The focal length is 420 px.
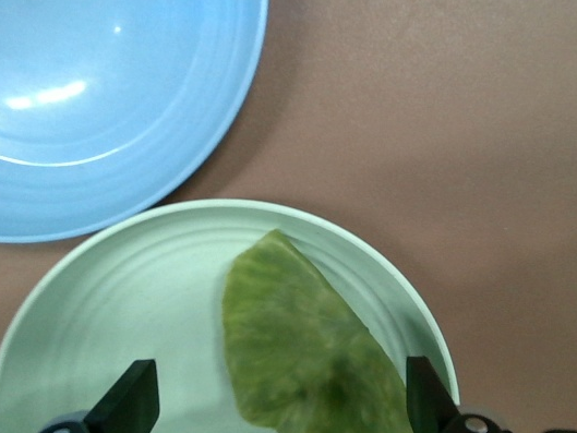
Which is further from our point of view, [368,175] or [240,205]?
[368,175]

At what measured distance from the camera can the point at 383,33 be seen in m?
0.18

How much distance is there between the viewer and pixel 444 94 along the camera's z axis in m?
0.18

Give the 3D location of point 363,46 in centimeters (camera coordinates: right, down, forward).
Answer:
(3.3, -7.5, 18.3)

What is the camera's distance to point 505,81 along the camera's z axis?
184 millimetres

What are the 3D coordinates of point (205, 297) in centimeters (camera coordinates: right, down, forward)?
(-3.8, 3.7, 19.6)

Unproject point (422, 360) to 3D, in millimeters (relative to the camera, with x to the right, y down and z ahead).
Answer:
(45, 49, 140)

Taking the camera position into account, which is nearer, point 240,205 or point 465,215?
point 240,205

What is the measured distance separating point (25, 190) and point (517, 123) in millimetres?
218

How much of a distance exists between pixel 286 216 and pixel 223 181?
39 mm

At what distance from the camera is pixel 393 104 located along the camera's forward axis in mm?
186

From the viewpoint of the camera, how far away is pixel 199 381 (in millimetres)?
202

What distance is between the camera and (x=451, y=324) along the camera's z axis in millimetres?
199

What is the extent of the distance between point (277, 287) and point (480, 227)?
9.8cm

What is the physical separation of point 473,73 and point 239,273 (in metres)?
0.14

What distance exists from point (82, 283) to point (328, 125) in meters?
0.13

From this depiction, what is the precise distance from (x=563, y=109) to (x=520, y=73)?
0.03m

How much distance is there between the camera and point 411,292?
170 millimetres

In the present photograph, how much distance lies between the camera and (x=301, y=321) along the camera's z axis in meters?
0.18

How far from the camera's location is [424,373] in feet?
0.43
